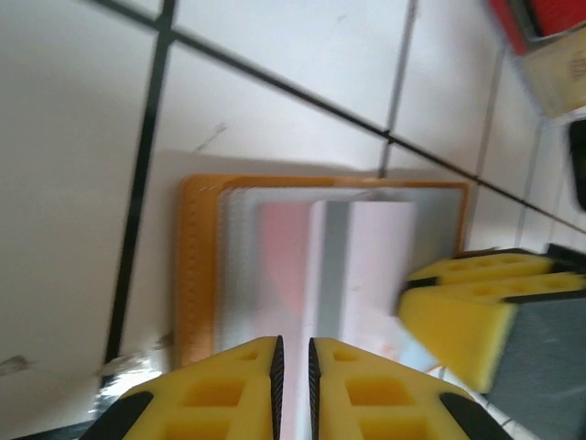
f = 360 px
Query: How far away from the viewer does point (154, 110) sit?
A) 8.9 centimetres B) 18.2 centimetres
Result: A
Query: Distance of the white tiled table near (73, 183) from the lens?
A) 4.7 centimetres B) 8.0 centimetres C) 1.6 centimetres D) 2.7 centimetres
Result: B
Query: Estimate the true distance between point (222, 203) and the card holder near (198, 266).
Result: 1.8 centimetres
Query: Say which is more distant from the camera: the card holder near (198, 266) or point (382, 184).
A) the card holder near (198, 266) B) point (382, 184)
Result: B
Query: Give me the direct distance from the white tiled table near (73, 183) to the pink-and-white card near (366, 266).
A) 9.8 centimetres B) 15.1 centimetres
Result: A
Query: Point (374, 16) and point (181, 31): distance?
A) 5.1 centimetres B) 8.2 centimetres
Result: B
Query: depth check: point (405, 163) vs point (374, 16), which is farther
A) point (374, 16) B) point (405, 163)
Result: B
